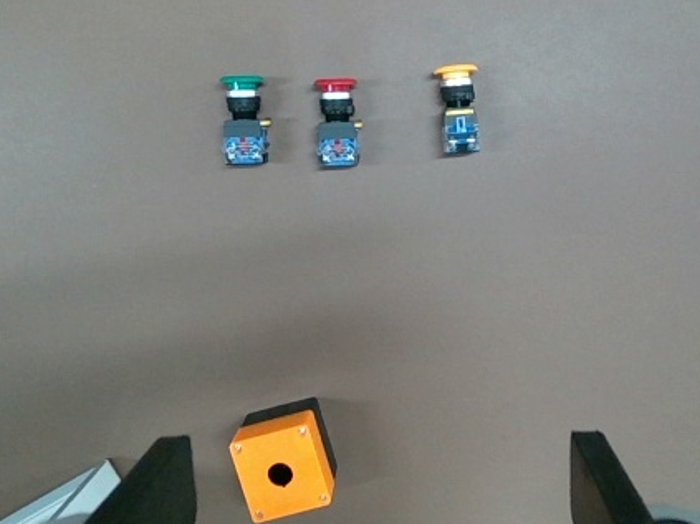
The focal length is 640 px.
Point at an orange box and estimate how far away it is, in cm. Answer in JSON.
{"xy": [282, 457], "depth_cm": 56.0}
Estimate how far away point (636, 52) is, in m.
0.59
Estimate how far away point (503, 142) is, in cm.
59.7
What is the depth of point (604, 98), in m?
0.59
